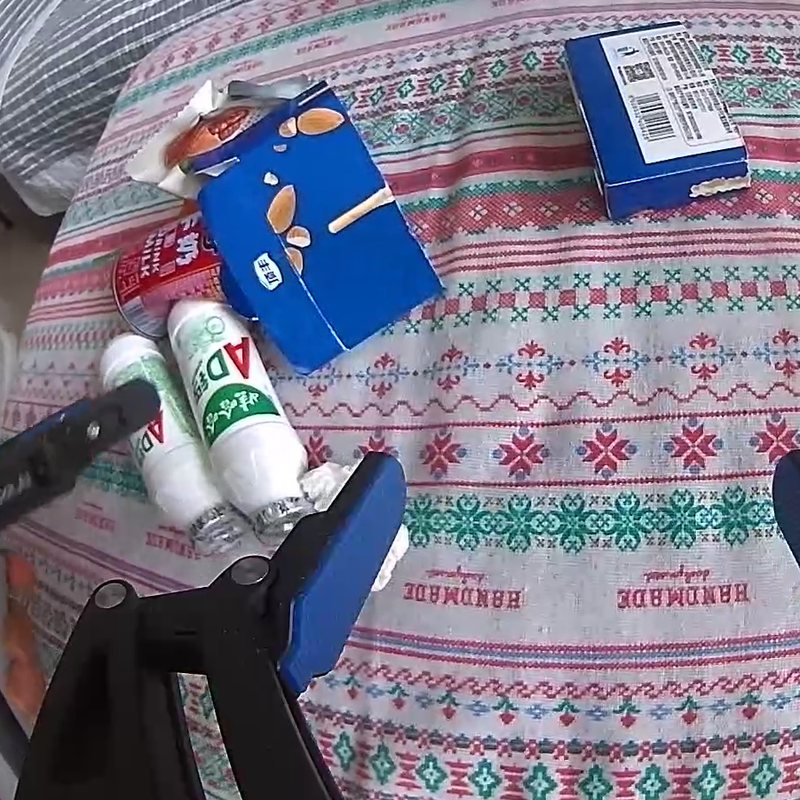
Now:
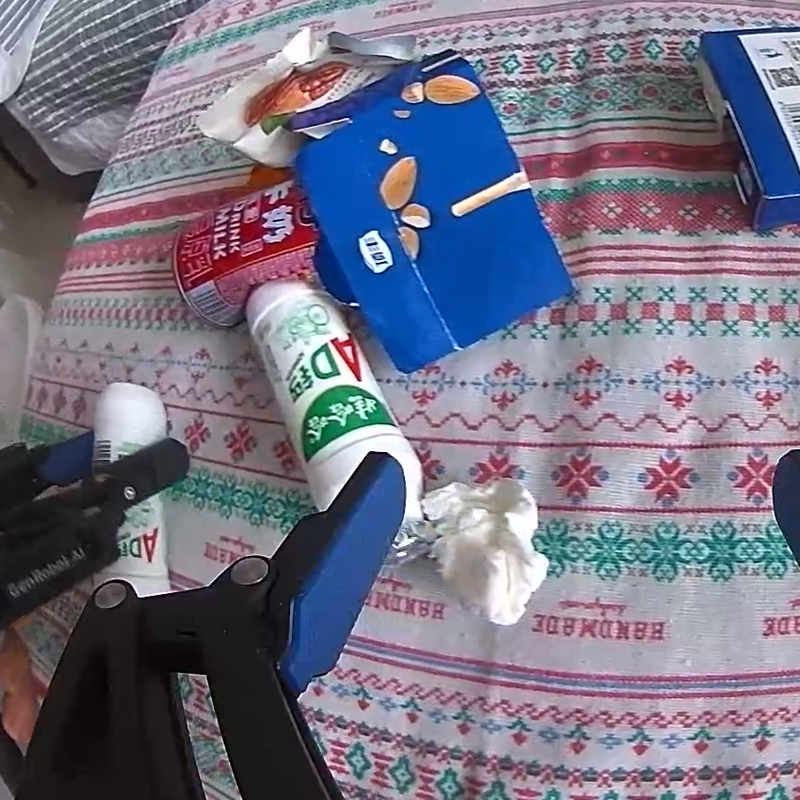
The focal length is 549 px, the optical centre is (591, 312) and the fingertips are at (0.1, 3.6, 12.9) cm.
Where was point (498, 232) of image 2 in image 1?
[369, 243]
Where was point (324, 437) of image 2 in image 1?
[216, 430]
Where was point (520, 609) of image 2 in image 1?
[388, 577]
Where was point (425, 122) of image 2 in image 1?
[300, 154]
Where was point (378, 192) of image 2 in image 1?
[265, 219]
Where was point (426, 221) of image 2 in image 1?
[307, 240]
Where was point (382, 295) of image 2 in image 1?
[276, 307]
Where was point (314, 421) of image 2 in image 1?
[209, 417]
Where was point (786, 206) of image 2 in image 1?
[634, 192]
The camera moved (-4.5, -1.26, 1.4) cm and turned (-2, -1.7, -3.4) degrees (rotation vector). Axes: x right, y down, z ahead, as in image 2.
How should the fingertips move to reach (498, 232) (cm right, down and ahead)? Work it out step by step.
In image 1: (369, 243)
Lens distortion: too large to triangulate
Estimated depth ≈ 18.2 cm
Right of the camera = (x - centre x) × depth / focal length = (498 - 591) × 18.2 / 549 = -3.1 cm
Down from the camera = (y - centre y) × depth / focal length = (232 - 312) × 18.2 / 549 = -2.7 cm
Offset = (right, down, depth) - fingertips = (-3.1, -2.7, 18.2) - (0.1, 3.6, 12.9) = (-3.2, -6.3, 5.3) cm
Between the fingers? no
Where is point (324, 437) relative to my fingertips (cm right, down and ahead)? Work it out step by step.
In image 1: (216, 430)
Lens distortion: too large to triangulate
Estimated depth ≈ 14.9 cm
Right of the camera ≈ -8.1 cm
Down from the camera ≈ 3.8 cm
Offset = (right, down, depth) - fingertips = (-8.1, 3.8, 14.9) - (0.1, 3.6, 12.9) = (-8.2, 0.2, 2.0) cm
Between the fingers? no
